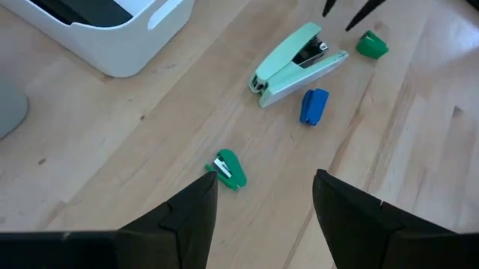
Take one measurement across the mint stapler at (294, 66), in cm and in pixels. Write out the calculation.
True span ≈ 5.1 cm
Edge pixels: (279, 45), (307, 83)
Span in the image = √((307 − 279)² + (83 − 45)²) = 47 px
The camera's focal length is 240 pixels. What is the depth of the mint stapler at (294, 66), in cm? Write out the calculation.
Depth = focal length × true span ÷ span in the image = 240 × 5.1 ÷ 47 = 26.0 cm
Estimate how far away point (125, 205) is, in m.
0.201
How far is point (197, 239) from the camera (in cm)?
7.5
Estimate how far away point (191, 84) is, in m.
0.248
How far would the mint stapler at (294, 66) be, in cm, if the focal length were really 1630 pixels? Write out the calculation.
Depth = focal length × true span ÷ span in the image = 1630 × 5.1 ÷ 47 = 176.9 cm
